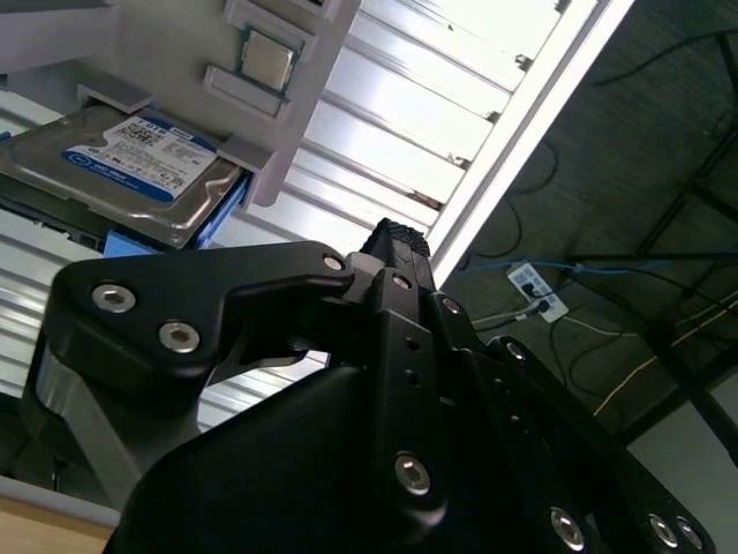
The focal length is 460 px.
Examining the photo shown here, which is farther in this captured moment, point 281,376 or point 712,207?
point 712,207

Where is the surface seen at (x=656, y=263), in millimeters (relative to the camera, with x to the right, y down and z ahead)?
(805, -31, 1260)

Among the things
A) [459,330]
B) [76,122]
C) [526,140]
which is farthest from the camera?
[526,140]

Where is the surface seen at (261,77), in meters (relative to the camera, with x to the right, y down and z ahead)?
(-0.073, -0.135, 0.313)

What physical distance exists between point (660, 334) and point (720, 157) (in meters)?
0.523

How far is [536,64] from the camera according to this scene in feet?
1.030

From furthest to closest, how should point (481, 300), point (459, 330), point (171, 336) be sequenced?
point (481, 300), point (459, 330), point (171, 336)

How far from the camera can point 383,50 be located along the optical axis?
0.314 meters

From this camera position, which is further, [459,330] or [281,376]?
[281,376]

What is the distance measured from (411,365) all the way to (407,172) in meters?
0.291

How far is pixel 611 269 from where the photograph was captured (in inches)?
50.02

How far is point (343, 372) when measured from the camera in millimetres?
87

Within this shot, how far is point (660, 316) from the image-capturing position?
1.404 metres

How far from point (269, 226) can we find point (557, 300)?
3.911 ft

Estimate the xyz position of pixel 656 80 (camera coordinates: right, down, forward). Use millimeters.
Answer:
(681, -457, 1062)

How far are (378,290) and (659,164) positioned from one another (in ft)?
4.331

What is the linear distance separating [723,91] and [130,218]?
1339mm

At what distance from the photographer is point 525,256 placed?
132.5cm

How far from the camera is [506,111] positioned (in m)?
0.331

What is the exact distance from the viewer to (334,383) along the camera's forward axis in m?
0.084

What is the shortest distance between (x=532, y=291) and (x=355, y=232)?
1.104 metres

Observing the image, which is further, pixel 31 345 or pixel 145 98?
pixel 31 345

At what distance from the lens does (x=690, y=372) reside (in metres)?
1.204
